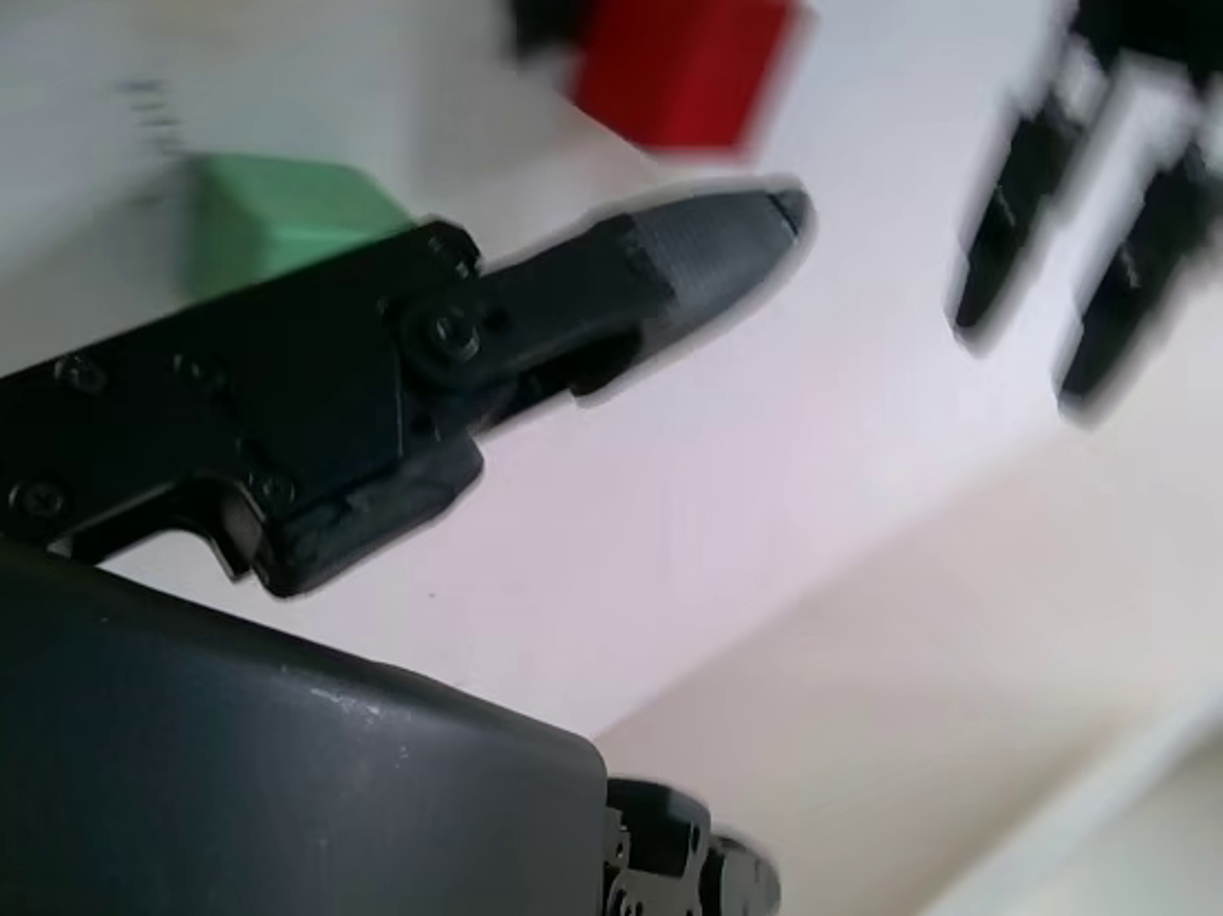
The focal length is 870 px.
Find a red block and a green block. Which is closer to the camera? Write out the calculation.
Red block: pixel (681, 71), depth ≈ 24.8 cm
Green block: pixel (274, 215), depth ≈ 21.5 cm
Depths: 21.5 < 24.8
Answer: green block
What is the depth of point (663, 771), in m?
0.703
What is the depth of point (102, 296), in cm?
24.1
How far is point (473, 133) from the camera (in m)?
0.275
